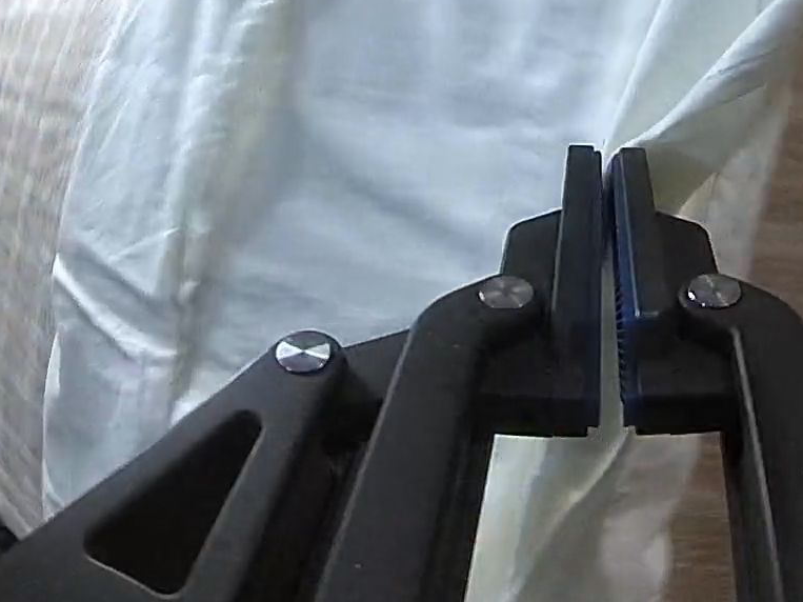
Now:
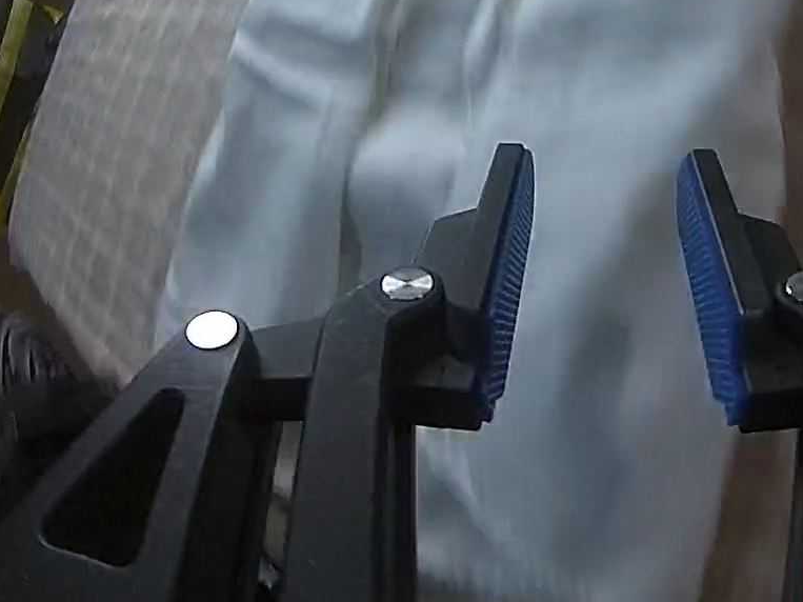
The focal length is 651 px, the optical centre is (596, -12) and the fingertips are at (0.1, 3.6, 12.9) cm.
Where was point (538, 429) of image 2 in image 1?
out of view
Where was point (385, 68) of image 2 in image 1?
[187, 329]
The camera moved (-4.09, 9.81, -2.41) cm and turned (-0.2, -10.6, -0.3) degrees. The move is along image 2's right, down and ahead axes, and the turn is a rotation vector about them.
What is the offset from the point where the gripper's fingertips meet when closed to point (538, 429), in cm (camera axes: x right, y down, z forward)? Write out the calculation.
Same point in image 1: out of view, so can't triangulate
Depth: about 13.3 cm
Right of the camera: about -1.4 cm
Down from the camera: about 10.9 cm
From the fingertips = (right, down, depth) - fingertips = (-1.4, 10.9, 13.3) - (0.1, 3.6, 12.9) = (-1.5, 7.3, 0.4) cm
Between the fingers? no
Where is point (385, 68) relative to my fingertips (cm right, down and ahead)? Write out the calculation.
Same point in image 1: (187, 329)
Lens distortion: too large to triangulate
Depth: about 23.0 cm
Right of the camera: about -7.8 cm
Down from the camera: about 3.0 cm
From the fingertips = (right, down, depth) - fingertips = (-7.8, 3.0, 23.0) - (0.1, 3.6, 12.9) = (-7.9, -0.6, 10.1) cm
Between the fingers? no
